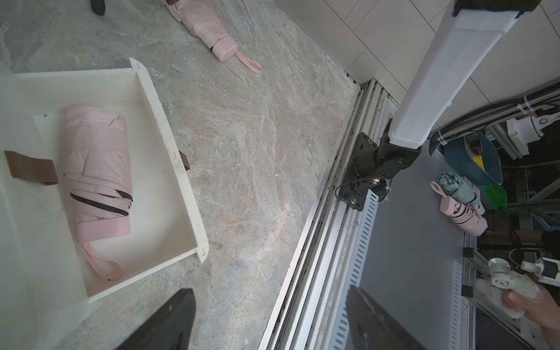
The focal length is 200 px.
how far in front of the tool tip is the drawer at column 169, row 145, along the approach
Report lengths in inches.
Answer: 7.5 inches
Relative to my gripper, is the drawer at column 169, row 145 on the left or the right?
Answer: Left
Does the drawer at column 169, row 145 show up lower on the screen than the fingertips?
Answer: No
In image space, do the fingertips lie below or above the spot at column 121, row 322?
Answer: Above
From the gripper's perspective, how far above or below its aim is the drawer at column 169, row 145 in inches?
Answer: Up by 0.5 inches
